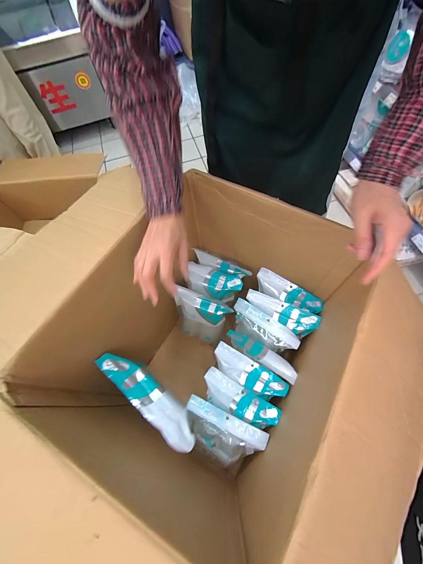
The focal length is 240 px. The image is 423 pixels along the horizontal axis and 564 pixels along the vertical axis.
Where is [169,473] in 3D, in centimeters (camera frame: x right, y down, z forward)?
(-9.2, 42.1, 53.4)

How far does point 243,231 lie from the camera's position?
61.1 centimetres

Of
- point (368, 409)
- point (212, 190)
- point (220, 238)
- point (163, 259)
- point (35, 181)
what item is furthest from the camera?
point (35, 181)

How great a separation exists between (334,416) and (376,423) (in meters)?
0.074

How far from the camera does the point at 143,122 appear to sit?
375 millimetres

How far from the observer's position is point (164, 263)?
16.46 inches

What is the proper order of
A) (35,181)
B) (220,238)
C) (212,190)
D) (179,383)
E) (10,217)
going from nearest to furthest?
(212,190) < (220,238) < (179,383) < (10,217) < (35,181)

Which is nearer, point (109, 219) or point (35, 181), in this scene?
point (109, 219)

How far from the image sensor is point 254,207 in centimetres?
52.6

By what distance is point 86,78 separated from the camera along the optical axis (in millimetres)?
1356

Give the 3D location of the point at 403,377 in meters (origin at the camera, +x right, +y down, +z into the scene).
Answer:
(0.300, 0.149, 0.380)

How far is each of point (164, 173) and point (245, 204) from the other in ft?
0.657

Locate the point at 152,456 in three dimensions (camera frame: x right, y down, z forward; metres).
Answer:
(-0.131, 0.387, 0.540)

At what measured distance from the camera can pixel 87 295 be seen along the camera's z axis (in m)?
0.451

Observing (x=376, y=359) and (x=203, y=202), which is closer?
(x=376, y=359)

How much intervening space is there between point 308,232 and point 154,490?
1.993 ft

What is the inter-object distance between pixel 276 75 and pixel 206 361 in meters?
0.808

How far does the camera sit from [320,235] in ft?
1.589

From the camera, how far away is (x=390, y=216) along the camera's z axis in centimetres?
32.0

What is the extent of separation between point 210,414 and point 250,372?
0.137 meters

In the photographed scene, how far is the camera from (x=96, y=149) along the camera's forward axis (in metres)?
1.801

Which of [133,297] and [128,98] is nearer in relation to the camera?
[128,98]

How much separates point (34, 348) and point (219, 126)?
21.70 inches
